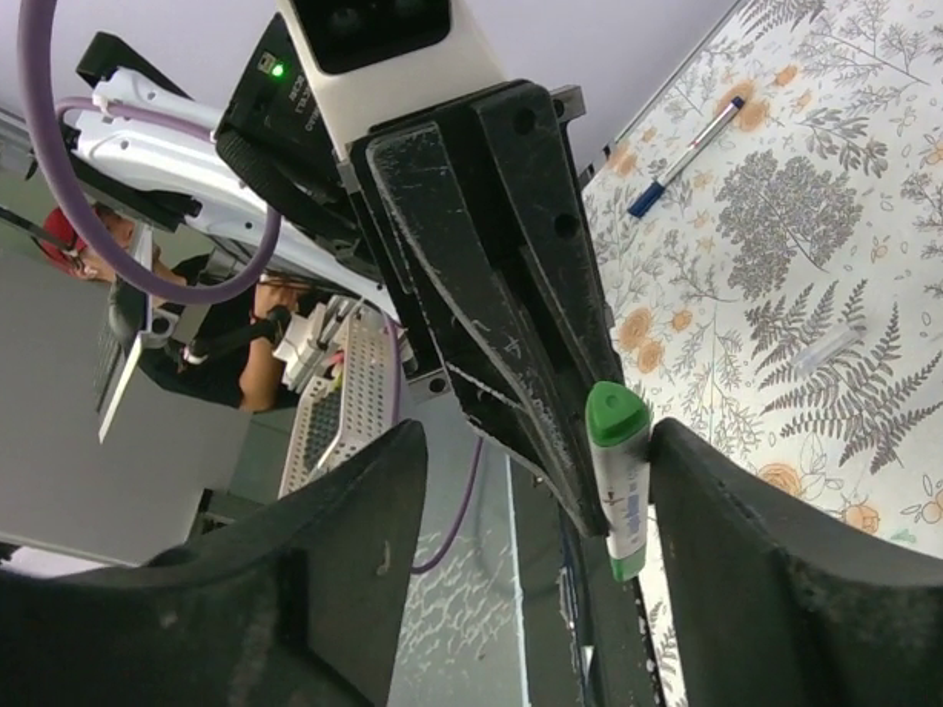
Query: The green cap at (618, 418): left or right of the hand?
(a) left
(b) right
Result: (b)
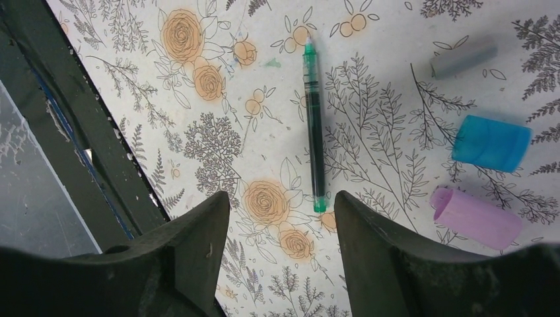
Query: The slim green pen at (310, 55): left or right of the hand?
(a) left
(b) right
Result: (b)
